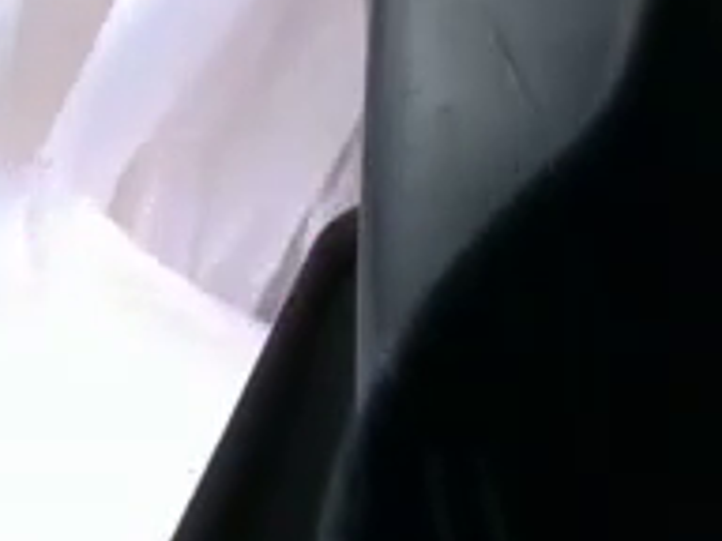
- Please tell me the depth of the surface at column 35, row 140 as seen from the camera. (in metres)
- 0.255m
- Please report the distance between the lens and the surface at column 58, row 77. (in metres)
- 0.250m
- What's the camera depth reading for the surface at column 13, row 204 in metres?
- 0.246m
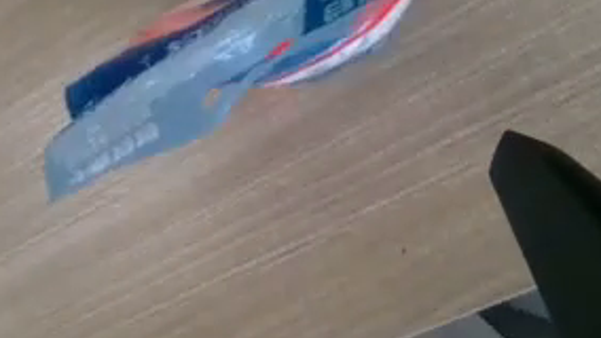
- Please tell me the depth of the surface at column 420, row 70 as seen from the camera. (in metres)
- 0.333m
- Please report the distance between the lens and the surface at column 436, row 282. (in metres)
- 0.337m
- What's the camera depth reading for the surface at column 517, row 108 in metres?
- 0.328m
